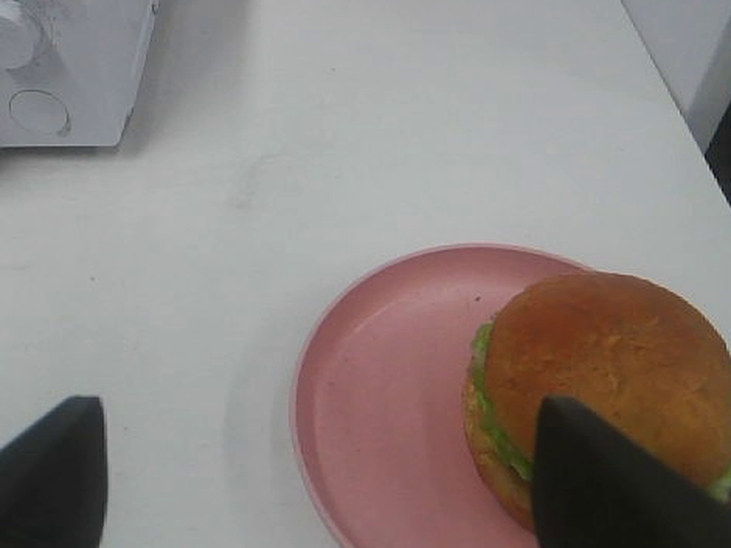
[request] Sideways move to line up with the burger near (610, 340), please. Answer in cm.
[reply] Close to 12 centimetres to the right.
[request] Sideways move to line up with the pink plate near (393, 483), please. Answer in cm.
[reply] Close to 4 centimetres to the right.
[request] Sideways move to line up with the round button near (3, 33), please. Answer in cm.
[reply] Close to 17 centimetres to the left.
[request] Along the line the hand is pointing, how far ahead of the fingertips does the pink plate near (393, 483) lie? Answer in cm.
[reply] It's 20 centimetres.
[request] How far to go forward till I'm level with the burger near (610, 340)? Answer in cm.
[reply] About 17 centimetres, forward only.
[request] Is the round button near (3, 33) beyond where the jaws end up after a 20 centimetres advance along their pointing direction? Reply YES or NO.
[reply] YES
